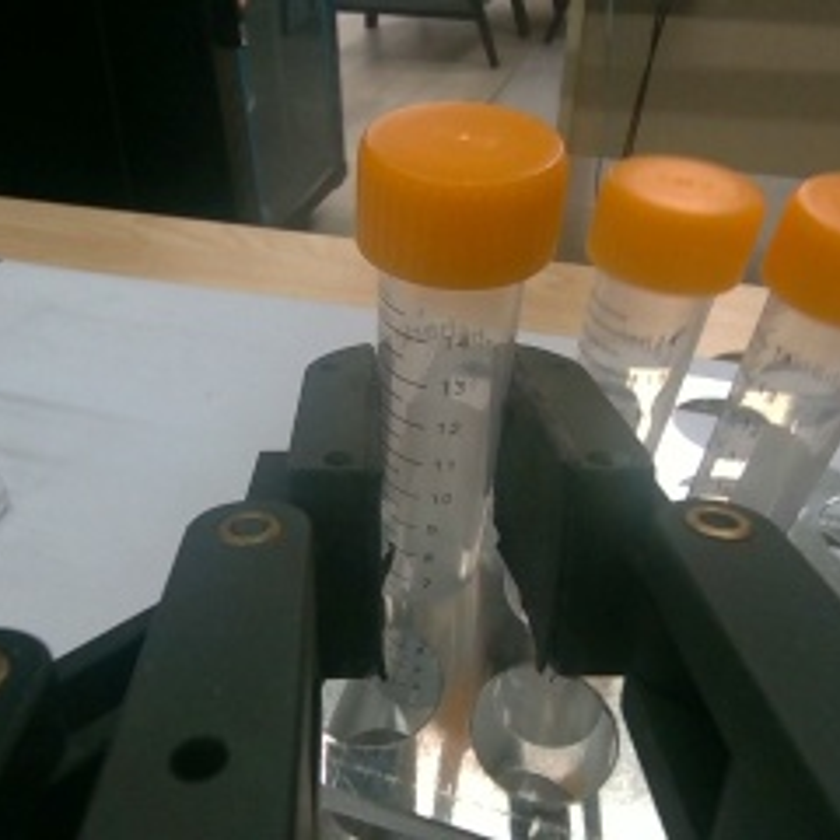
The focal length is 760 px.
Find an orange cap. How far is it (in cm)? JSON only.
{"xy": [463, 176], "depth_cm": 6.4}
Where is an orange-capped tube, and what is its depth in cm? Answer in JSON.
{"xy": [677, 218], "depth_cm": 9.3}
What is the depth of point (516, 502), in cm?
9.0
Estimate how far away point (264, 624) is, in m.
0.060
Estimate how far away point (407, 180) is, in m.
0.065
